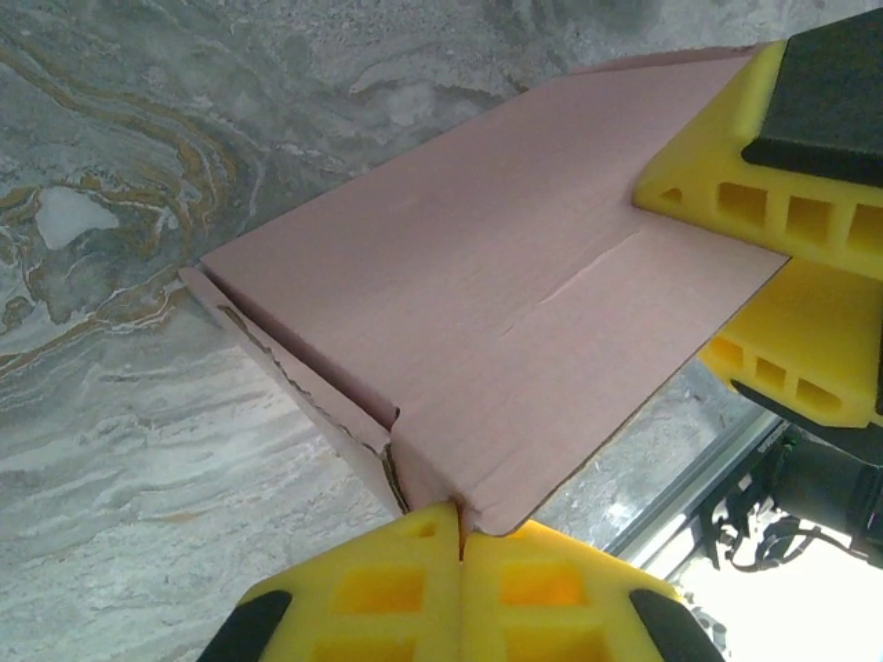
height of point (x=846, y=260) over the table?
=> approx. 16.9 centimetres
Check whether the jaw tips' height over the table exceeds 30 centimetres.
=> no
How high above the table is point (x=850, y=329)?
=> approx. 15.9 centimetres
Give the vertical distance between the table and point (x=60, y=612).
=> approx. 0.0 centimetres
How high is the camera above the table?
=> approx. 21.3 centimetres
